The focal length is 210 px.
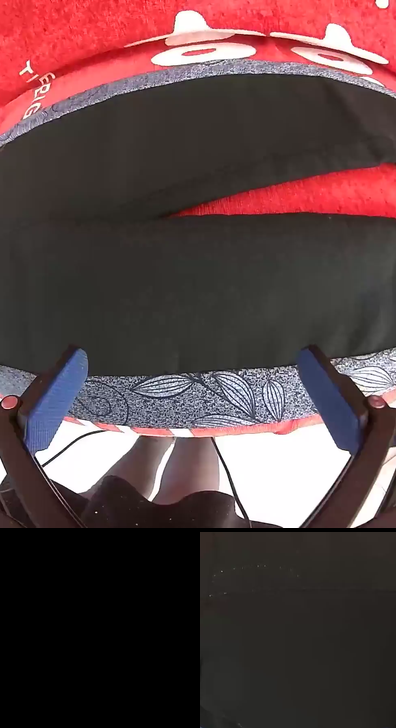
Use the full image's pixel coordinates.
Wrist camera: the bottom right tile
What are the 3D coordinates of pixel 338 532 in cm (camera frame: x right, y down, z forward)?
(4.4, -10.8, 20.7)

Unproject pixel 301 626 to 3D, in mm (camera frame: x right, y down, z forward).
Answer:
(3, -3, 184)

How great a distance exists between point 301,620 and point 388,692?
0.099 metres

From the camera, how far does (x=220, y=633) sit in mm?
192

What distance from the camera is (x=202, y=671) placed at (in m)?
0.186

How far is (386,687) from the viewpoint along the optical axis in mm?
163

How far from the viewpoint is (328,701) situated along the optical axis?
0.166 meters

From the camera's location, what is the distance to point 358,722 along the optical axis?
160 mm

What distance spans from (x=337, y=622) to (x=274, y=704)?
90 mm

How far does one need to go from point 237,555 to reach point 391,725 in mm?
231

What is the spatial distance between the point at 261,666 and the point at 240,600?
0.068 metres

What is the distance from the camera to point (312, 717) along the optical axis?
16.5cm

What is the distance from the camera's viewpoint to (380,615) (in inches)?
7.02

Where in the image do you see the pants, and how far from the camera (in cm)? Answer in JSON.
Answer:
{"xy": [324, 620], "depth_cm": 18.2}

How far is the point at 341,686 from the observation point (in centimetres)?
16.8
